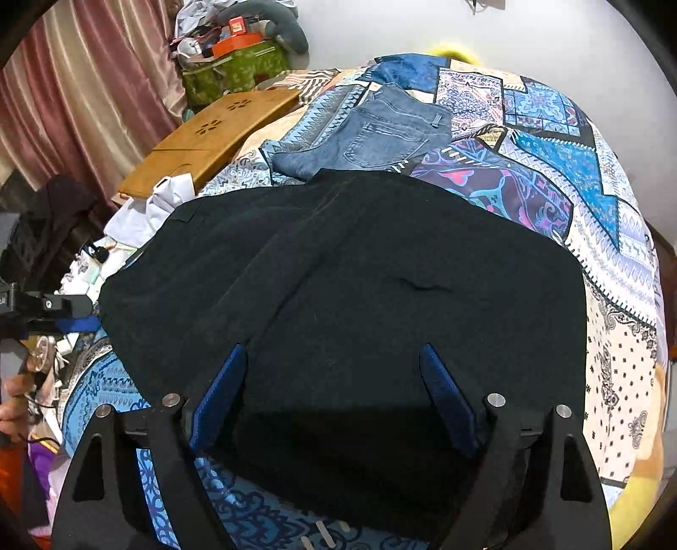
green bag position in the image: (232, 71)
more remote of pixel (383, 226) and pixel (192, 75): pixel (192, 75)
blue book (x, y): can't see any blue book
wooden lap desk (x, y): (211, 136)
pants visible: Y
